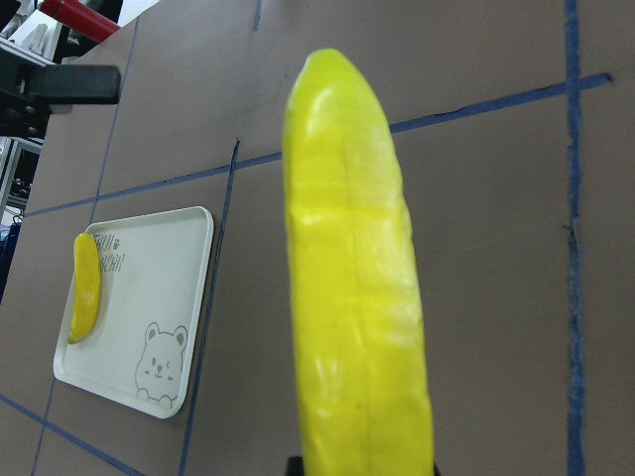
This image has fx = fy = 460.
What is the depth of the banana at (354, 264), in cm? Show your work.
Physical size ≈ 3.3 cm
Edges: (289, 270), (414, 259)
Apparent size = √((414 − 289)² + (270 − 259)²) = 125 px
Distance from the camera = focal length × physical size / apparent size = 460 × 3.3 / 125 = 12.1 cm
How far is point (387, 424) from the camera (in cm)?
10.7
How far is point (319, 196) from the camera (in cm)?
11.8
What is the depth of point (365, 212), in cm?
11.8
